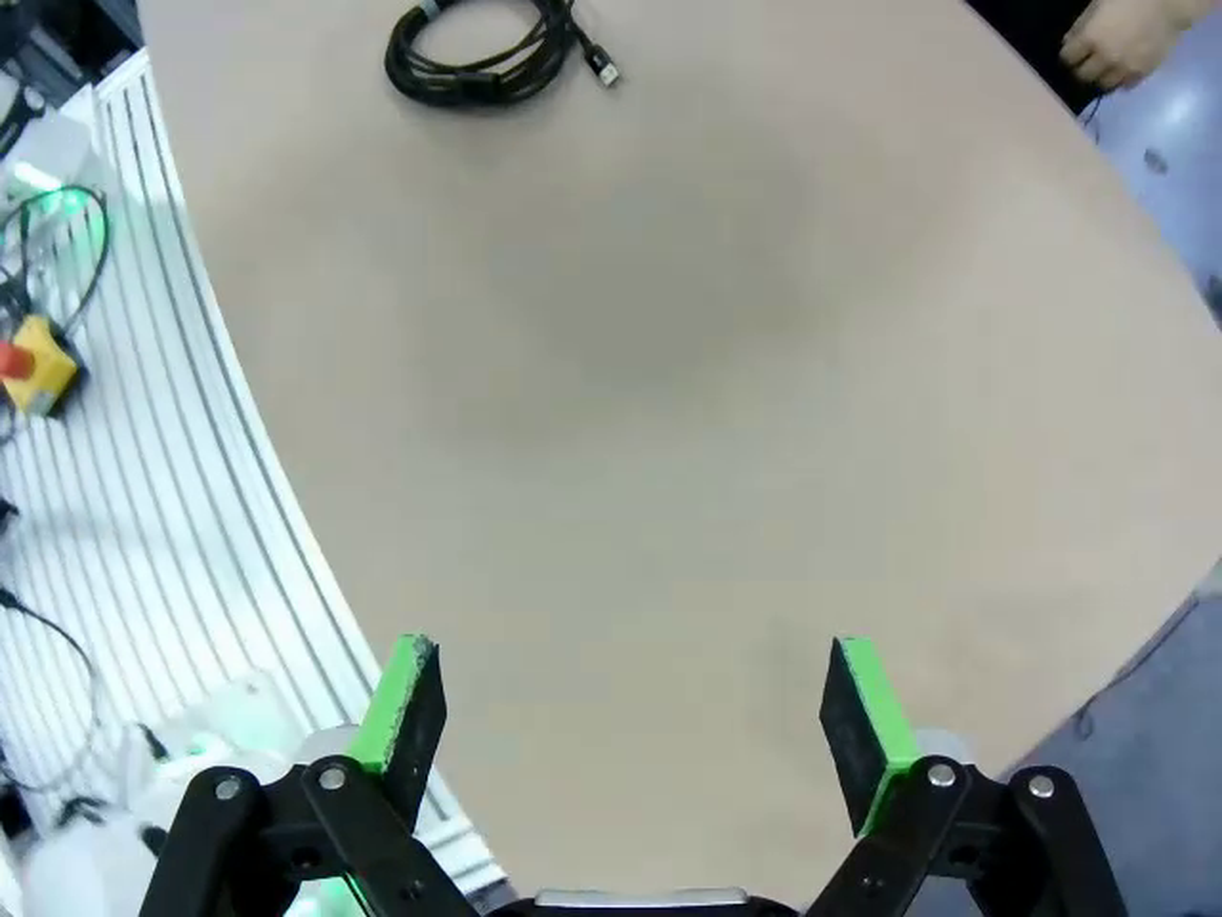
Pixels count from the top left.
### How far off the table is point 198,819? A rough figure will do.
11 inches

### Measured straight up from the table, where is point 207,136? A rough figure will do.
0 inches

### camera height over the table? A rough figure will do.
14 inches

